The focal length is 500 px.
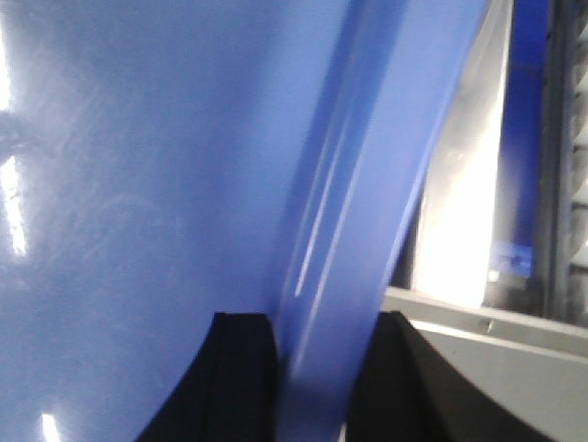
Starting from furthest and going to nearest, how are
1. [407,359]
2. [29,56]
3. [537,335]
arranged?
[537,335], [29,56], [407,359]

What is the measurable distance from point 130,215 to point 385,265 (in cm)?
8.1

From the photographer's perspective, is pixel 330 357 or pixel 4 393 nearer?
pixel 330 357

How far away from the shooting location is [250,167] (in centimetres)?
14.7

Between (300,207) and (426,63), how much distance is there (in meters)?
0.064

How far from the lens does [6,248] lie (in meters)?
0.147

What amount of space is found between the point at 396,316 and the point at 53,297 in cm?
10.1

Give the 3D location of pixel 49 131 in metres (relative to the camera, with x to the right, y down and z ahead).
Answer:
(-0.069, -0.025, 0.142)

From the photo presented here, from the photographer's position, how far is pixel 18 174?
145 millimetres

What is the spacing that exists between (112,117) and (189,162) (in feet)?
0.080

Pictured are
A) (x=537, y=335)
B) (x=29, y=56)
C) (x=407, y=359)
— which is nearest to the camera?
(x=407, y=359)

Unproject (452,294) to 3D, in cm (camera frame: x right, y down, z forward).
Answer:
(7.3, 3.4, 22.9)

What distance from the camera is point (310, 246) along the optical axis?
112mm

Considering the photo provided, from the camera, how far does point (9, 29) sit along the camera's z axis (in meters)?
0.146

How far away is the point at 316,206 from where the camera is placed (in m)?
0.143

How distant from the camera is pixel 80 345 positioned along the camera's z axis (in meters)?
0.149

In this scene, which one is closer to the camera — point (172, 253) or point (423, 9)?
point (423, 9)

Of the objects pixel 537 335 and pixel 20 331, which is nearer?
pixel 20 331

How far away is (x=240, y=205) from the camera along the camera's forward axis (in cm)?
14.6

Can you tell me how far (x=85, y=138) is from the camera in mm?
141

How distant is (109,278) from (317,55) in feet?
0.295

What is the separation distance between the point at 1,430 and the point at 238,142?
113 mm

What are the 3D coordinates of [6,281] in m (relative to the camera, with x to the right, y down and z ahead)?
(-0.084, 0.018, 0.148)
